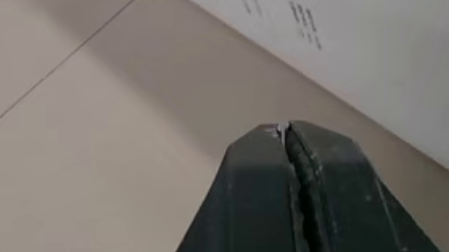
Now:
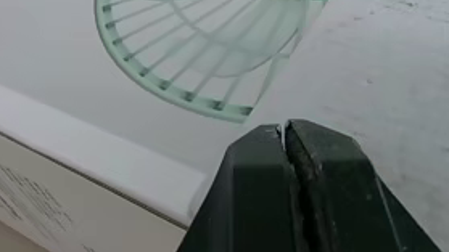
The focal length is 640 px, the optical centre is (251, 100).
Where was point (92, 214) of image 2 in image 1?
out of view
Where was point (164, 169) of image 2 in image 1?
out of view
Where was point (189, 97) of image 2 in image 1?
out of view
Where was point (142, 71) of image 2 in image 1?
out of view
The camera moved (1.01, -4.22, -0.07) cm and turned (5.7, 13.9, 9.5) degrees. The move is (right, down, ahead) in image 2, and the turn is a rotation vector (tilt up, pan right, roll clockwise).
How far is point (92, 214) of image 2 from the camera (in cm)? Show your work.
In image 1: out of view, so can't triangulate
Estimated depth ≈ 12.9 cm
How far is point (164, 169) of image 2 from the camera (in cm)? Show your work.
In image 1: out of view, so can't triangulate
Estimated depth ≈ 10.6 cm
